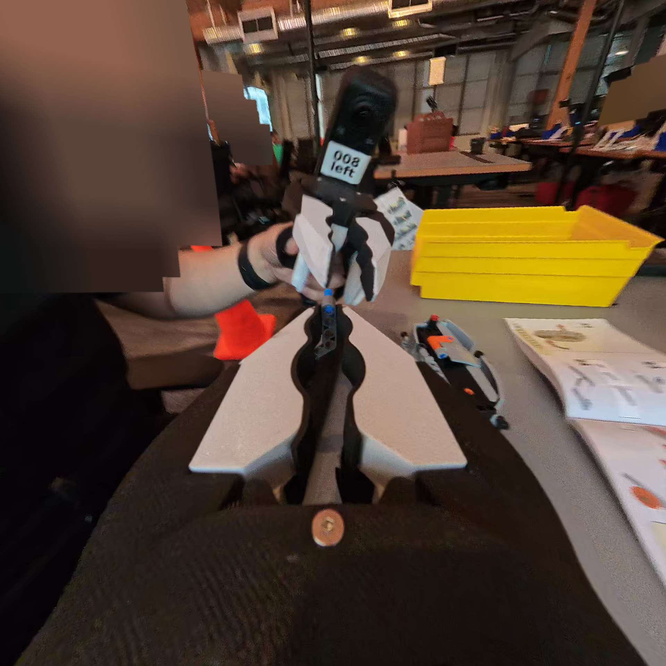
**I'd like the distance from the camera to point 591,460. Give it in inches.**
9.0 in

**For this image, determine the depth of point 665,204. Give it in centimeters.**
224.7 cm

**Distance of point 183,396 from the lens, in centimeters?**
129.3 cm

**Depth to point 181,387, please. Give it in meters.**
0.482 m

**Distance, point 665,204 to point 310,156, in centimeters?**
382.9 cm

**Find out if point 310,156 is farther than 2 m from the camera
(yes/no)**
yes

